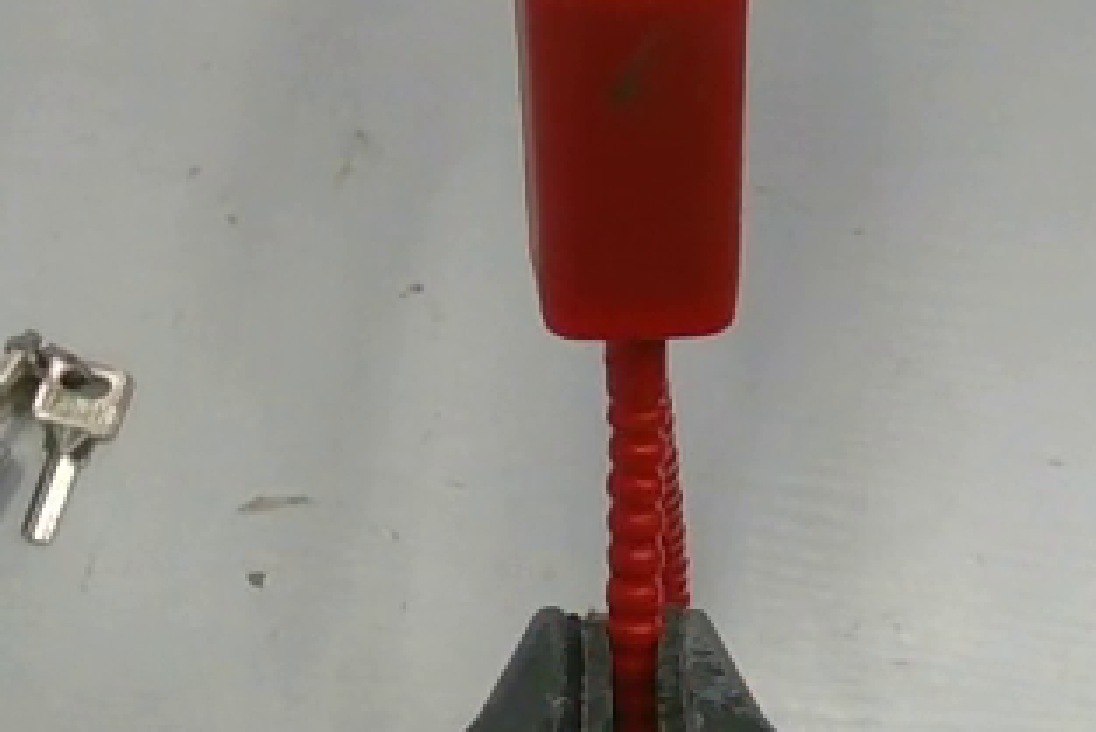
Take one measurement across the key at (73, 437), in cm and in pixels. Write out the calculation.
Actual size ≈ 3.7 cm
Endpoints: (57, 526), (87, 361)
Size in the image = sqrt((87 - 57)^2 + (526 - 361)^2) = 168 px
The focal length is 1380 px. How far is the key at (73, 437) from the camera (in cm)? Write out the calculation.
Distance = focal length * actual size / size in the image = 1380 * 3.7 / 168 = 30.4 cm
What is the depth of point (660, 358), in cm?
12.5
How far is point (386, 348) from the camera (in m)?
0.302
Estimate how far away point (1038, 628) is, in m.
0.274
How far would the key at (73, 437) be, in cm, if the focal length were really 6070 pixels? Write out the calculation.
Distance = focal length * actual size / size in the image = 6070 * 3.7 / 168 = 133.7 cm
